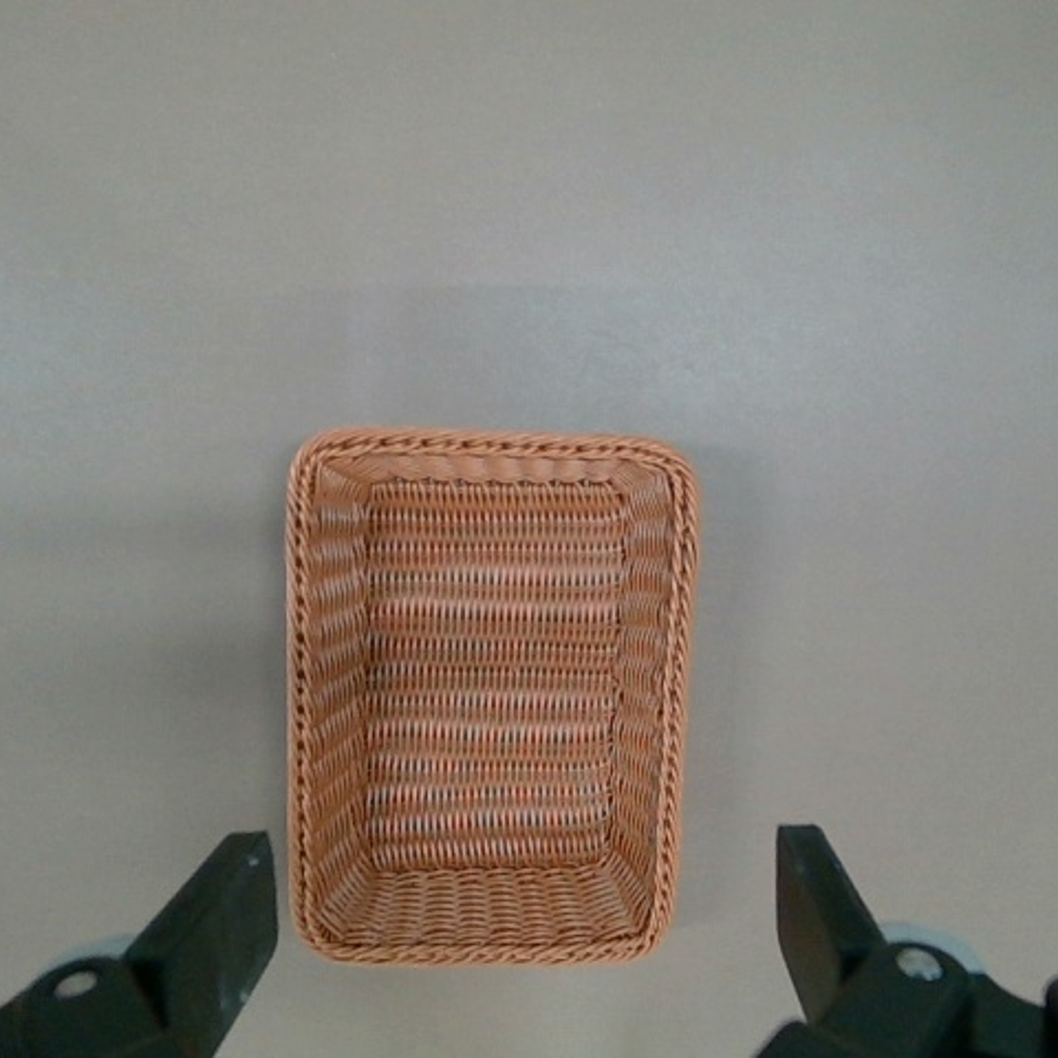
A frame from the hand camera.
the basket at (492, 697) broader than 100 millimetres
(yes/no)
Yes.
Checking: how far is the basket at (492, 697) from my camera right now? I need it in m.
Close to 0.581 metres.
